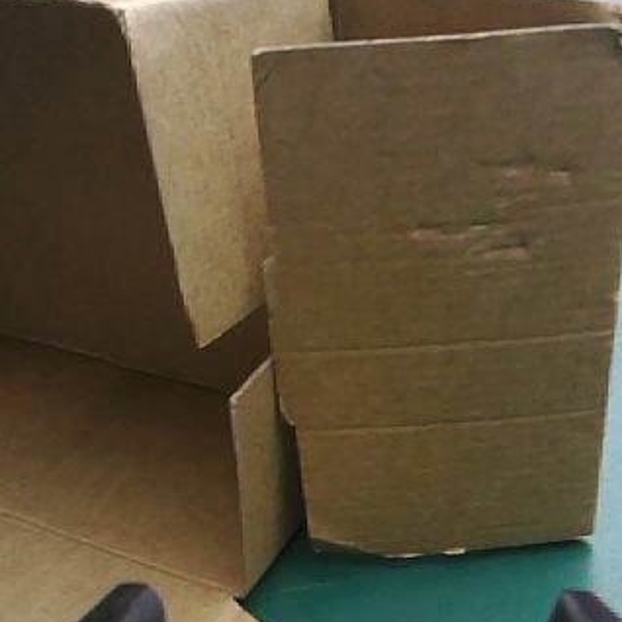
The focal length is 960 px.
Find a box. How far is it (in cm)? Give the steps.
Position in the image: (450, 143)
Edge pixels: (273, 251), (616, 293)
Size in pixels = √((616 - 273)² + (293 - 251)²) = 346 px
True size ≈ 10.2 cm
Distance = focal length · true size / size in pixels = 960 · 10.2 / 346 = 28.3 cm
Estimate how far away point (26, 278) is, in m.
0.43
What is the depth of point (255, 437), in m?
0.31
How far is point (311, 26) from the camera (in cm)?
34.3
